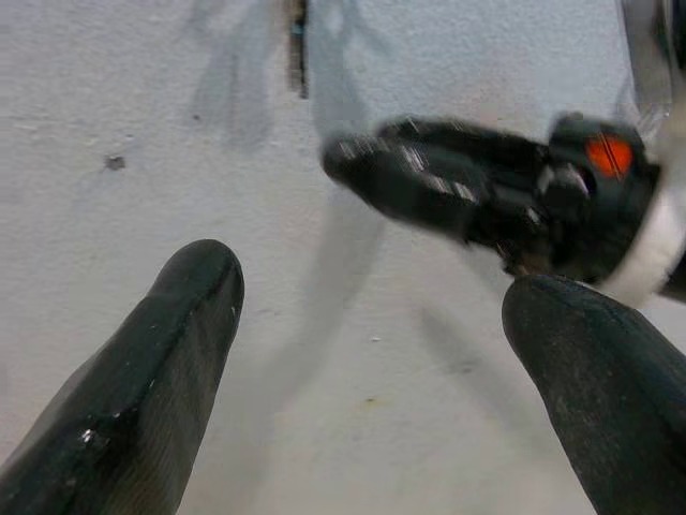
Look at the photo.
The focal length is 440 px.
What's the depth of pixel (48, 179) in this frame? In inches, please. about 7 inches
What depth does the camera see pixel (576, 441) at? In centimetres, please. about 8 centimetres
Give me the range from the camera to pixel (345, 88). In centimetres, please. about 19 centimetres
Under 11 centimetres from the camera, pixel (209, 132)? no
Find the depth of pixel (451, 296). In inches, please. about 11 inches
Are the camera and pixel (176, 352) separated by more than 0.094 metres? no
